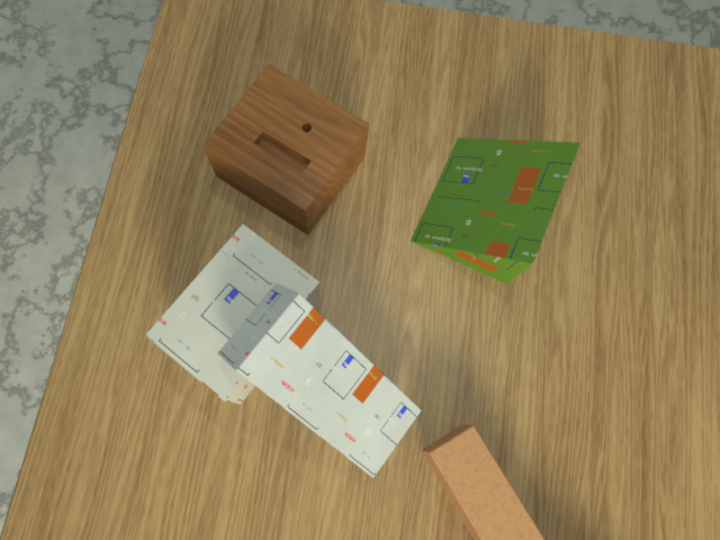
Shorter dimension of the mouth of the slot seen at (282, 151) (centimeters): 1.2
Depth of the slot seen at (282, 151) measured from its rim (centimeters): 1.0
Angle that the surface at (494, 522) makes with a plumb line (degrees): 90
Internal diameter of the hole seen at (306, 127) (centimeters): 0.7
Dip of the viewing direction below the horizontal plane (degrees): 74
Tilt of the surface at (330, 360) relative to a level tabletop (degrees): 39
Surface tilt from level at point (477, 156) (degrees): 35
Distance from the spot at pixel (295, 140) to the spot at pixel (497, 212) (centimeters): 16.1
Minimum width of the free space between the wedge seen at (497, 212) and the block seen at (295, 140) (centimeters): 6.4
